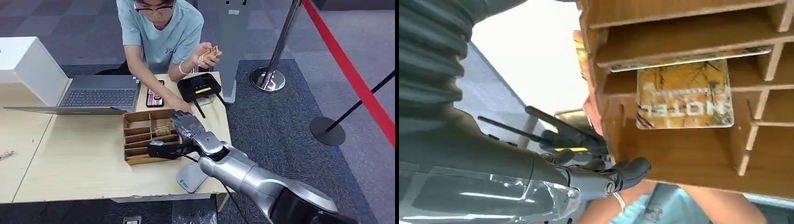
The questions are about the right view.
> How long would a straight line from point [713, 95] to point [545, 117] be? (Unit: centimeters)
approx. 18.8 centimeters
> Check if point [545, 117] is closer to camera than point [756, 42]. (yes/no)
no
> Please tell me the depth of point [581, 113] as seen from the camera. (Unit: centimeters)
approx. 38.0 centimeters
> What's the depth to point [713, 95]? (Unit: centimeters)
approx. 11.8 centimeters
> Find the distance between point [690, 76] and point [711, 117]. (Unit: centimeters)
approx. 2.8 centimeters
> Find the distance between point [581, 113] and point [654, 113]. (Unit: centimeters)
approx. 25.9 centimeters
> Checking: how far is point [711, 117] from my camera right now? (Unit: centimeters)
approx. 11.7 centimeters
> how far away is point [654, 113] from the camera in this shot
(Unit: centimeters)
approx. 13.0 centimeters
